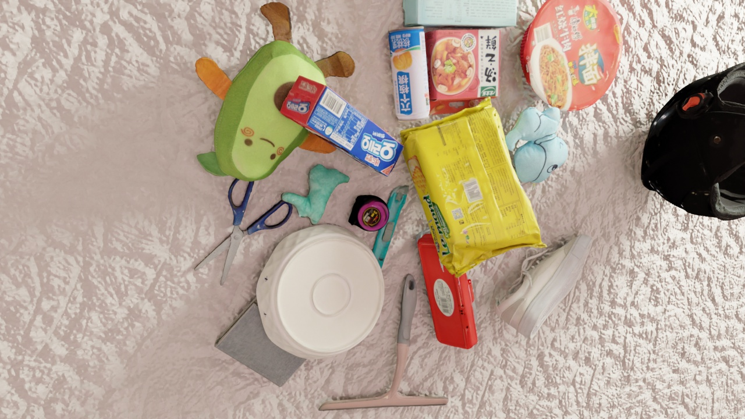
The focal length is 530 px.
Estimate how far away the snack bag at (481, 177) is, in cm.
80.6
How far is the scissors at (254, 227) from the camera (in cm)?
77.9
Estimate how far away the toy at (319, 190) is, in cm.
79.8
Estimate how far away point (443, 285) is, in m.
0.858
